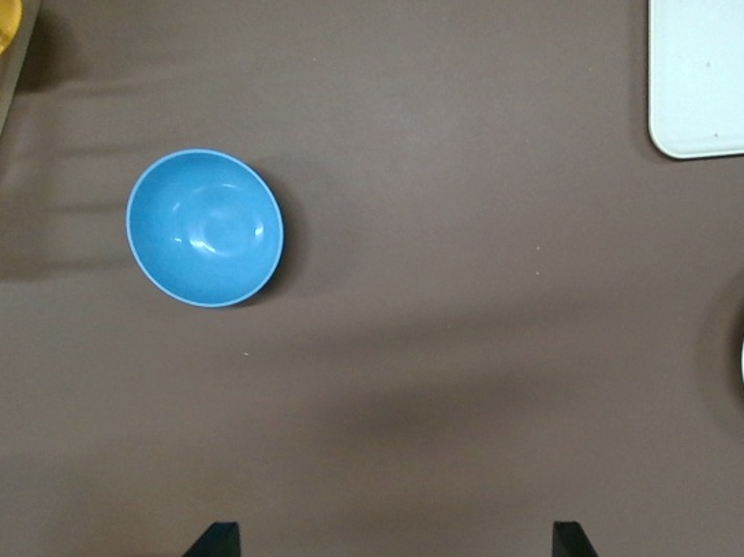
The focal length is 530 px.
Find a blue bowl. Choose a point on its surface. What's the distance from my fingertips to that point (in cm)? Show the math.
Where the fingertips would meet: pixel (398, 533), depth ~ 16.4 cm
Blue bowl: pixel (204, 219), depth ~ 49.4 cm
Forward = object depth - fingertip depth = 49.4 - 16.4 = 33.0 cm
Right of the fingertips ~ -20.3 cm
Down from the fingertips ~ -17.0 cm
Total distance = sqrt(forward**2 + right**2 + down**2) = sqrt(33.0**2 + (-20.3)**2 + (-17.0)**2) = 42.3 cm
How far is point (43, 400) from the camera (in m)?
0.538
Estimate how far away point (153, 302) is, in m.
0.519
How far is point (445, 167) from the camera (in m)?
0.498
